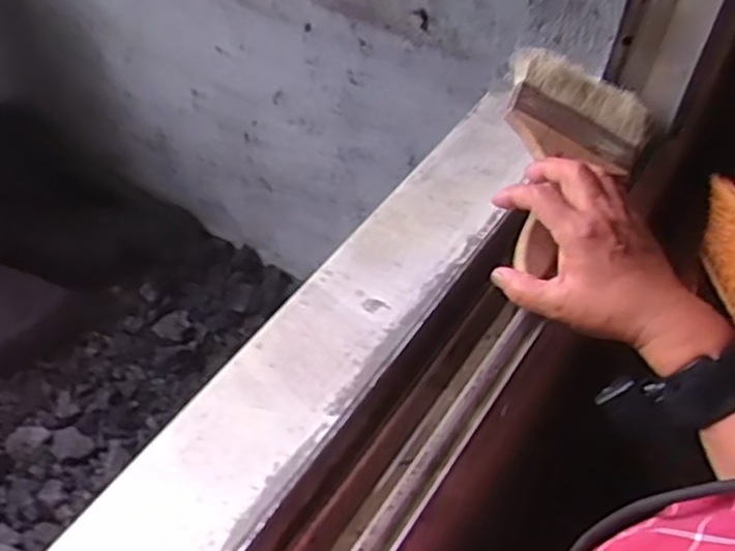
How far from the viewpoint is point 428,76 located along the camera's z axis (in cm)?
109.5

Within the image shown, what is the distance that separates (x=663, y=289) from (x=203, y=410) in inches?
11.98

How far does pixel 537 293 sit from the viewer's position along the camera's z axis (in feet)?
1.726

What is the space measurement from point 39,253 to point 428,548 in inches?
52.37

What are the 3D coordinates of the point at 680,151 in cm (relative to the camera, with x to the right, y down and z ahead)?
(27.2, -10.8, 68.3)

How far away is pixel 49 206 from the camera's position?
67.18 inches

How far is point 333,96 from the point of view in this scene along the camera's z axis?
1.238 metres

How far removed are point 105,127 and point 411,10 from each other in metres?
0.884

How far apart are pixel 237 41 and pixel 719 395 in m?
1.045

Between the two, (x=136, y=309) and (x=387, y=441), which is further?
(x=136, y=309)

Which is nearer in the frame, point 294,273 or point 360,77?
point 360,77

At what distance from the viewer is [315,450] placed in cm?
47.9

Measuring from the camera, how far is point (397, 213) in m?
0.625

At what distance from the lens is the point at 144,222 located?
172.4 cm

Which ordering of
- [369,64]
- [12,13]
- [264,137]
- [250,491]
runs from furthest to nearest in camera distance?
[12,13], [264,137], [369,64], [250,491]

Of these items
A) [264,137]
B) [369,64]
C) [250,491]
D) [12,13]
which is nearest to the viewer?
[250,491]

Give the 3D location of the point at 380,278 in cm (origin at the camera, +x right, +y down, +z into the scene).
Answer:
(1.0, 0.2, 58.0)

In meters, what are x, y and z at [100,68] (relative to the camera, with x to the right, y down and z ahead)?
(-0.534, -0.413, 1.572)

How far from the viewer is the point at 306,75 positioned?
4.064 ft

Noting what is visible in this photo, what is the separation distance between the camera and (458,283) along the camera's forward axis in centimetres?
55.2

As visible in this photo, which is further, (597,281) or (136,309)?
(136,309)

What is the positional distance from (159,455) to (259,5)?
2.957 feet

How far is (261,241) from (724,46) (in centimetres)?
116.0
